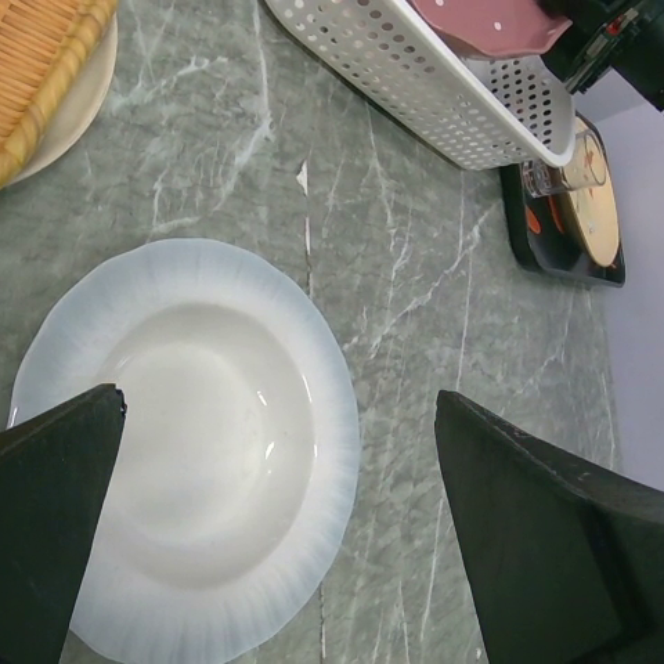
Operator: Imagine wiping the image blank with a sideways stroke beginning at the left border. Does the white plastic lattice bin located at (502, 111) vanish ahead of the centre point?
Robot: No
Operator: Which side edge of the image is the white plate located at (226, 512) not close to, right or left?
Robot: Right
